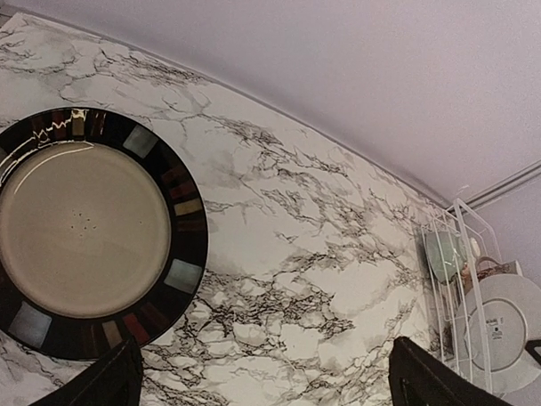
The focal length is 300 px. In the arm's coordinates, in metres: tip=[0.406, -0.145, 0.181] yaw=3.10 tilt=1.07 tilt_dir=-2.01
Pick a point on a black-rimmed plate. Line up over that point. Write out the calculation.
Black-rimmed plate: at (91, 238)
Going straight down, the gripper lands at: (145, 352)
Offset right in the image ~ -0.062 m
Offset up in the image ~ 0.087 m
Image right, in the arm's axes = (cos(yaw), sin(yaw)) = (cos(3.10), sin(3.10)) = (-0.999, 0.042)
Image up, in the arm's axes = (-sin(yaw), cos(yaw)) = (-0.042, -0.999)
Move = offset right * image right + offset up * image up = -0.062 * (-0.999, 0.042) + 0.087 * (-0.042, -0.999) = (0.058, -0.090) m
New position = tip + move = (0.406, -0.145) + (0.058, -0.090) = (0.464, -0.235) m
Distance to move = sqrt(0.058**2 + (-0.090)**2) = 0.107 m
Lined up before the move (within 0.02 m)? 0.107 >= 0.02, so no
